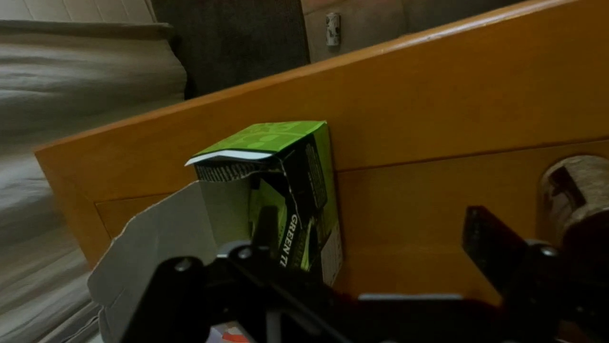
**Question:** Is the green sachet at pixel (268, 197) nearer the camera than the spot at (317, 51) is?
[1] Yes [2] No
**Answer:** [1]

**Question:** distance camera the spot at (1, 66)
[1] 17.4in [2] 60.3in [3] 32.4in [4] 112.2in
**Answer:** [3]

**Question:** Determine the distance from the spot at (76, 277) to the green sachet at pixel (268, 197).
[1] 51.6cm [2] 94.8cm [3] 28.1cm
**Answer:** [2]

